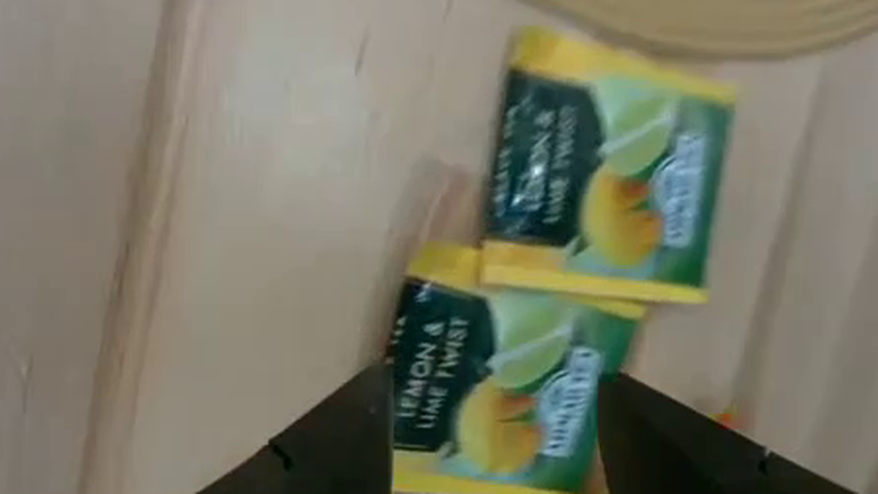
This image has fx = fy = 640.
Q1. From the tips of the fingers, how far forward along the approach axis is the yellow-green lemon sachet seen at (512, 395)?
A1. About 5.4 cm.

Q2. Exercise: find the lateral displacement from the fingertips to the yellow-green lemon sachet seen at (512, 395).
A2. Right: 0.8 cm.

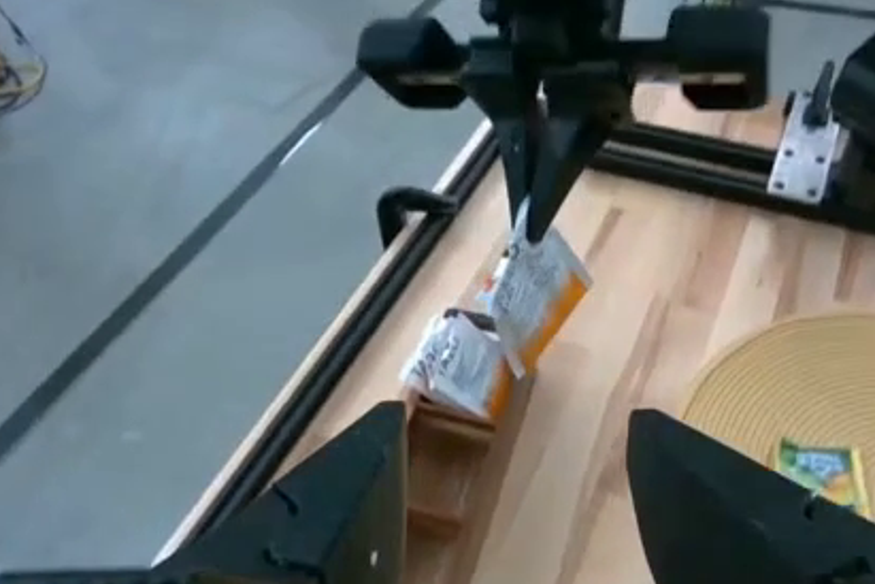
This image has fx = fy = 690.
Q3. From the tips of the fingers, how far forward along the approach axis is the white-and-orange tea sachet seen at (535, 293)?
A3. About 28.3 cm.

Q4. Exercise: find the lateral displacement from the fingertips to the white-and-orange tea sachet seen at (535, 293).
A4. Right: 3.0 cm.

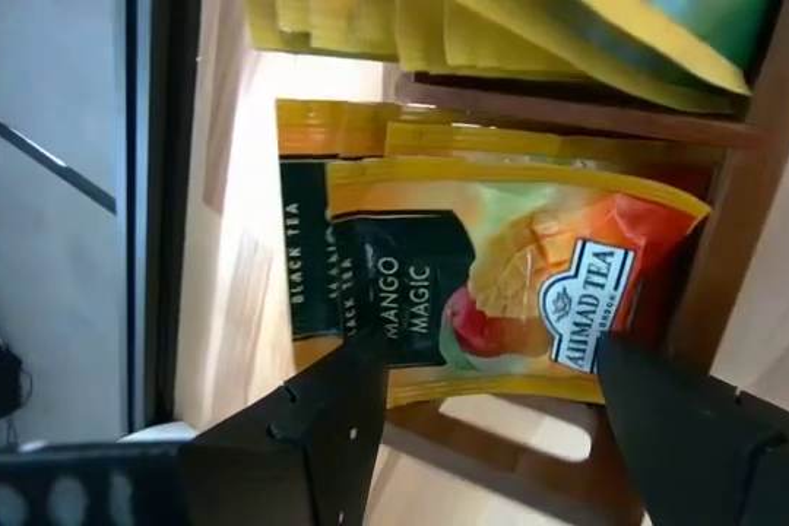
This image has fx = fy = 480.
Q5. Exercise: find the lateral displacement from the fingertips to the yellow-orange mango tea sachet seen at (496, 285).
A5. Left: 0.2 cm.

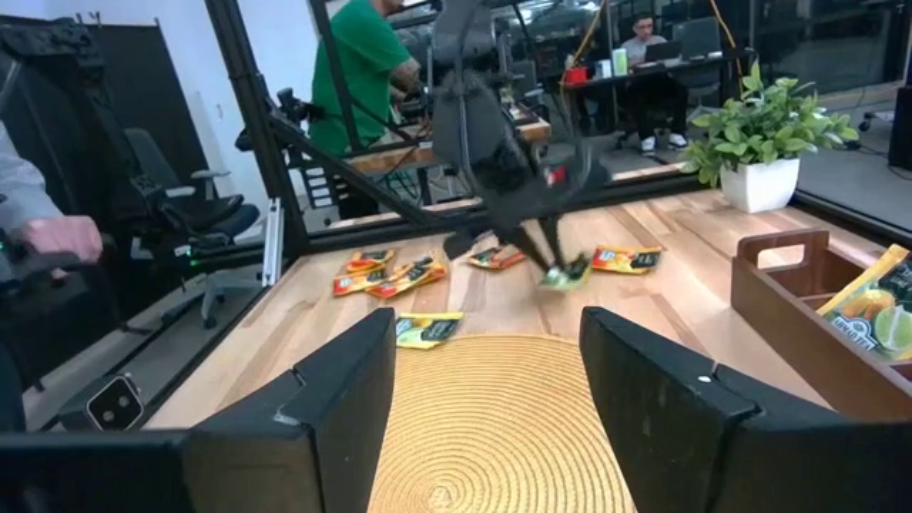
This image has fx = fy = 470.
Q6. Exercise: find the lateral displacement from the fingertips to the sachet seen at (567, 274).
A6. Right: 11.3 cm.

